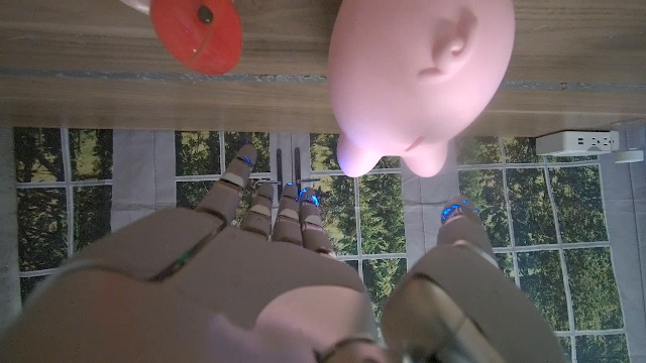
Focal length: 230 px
Give the depth of pixel (x=542, y=298) relative to the camera.
[A] 48 in
[B] 104 in
[C] 22 in
C
Can you tell how far pixel (x=119, y=73) is from the camera?
[A] 11 in
[B] 1 in
[C] 5 in
[D] 2 in
A
Relative to the camera, is pixel (x=326, y=61) nearer than pixel (x=538, y=156)?
[A] No
[B] Yes
B
At what distance from the camera does pixel (x=247, y=112) appear?
[A] 17 in
[B] 30 in
[C] 52 in
A
depth check: pixel (x=460, y=39) vs pixel (x=536, y=210), which is farther
[A] pixel (x=536, y=210)
[B] pixel (x=460, y=39)
A
